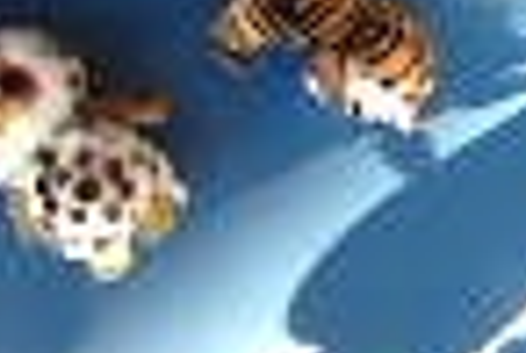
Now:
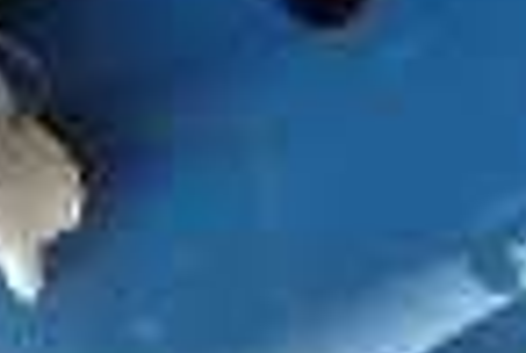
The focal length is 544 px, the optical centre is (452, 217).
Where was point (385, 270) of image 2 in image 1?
[299, 146]
